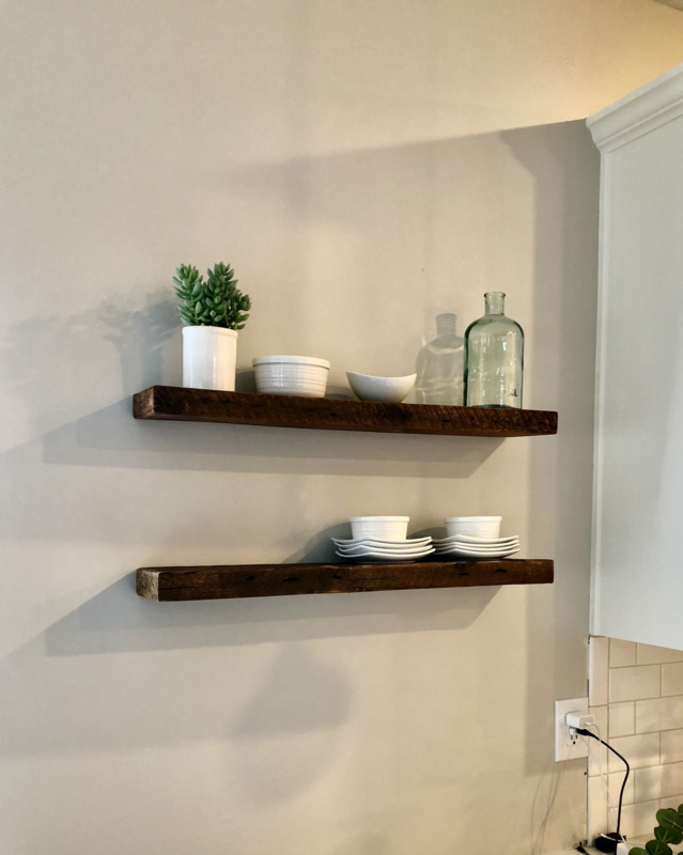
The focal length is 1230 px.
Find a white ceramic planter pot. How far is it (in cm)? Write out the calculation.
Pixel: (210, 358)
Edges: (205, 327), (213, 388)
Apparent size = √((213 − 205)² + (388 − 327)²) = 62 px
Actual size ≈ 10.7 cm
Depth = focal length × actual size ÷ apparent size = 1230 × 10.7 ÷ 62 = 212.3 cm
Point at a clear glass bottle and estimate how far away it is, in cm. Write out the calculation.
Pixel: (494, 358)
Edges: (493, 406), (495, 291)
Apparent size = √((495 − 493)² + (406 − 291)²) = 115 px
Actual size ≈ 22.8 cm
Depth = focal length × actual size ÷ apparent size = 1230 × 22.8 ÷ 115 = 243.9 cm
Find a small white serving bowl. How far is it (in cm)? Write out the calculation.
Pixel: (291, 375)
Edges: (254, 372), (326, 378)
Apparent size = √((326 − 254)² + (378 − 372)²) = 72 px
Actual size ≈ 12.9 cm
Depth = focal length × actual size ÷ apparent size = 1230 × 12.9 ÷ 72 = 220.4 cm
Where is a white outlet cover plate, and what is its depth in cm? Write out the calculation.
Pixel: (563, 730)
Edges: (568, 759), (570, 698)
Apparent size = √((570 − 568)² + (759 − 698)²) = 61 px
Actual size ≈ 12.7 cm
Depth = focal length × actual size ÷ apparent size = 1230 × 12.7 ÷ 61 = 256.1 cm
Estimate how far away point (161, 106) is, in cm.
223.3
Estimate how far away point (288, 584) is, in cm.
215.1
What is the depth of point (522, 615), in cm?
253.5
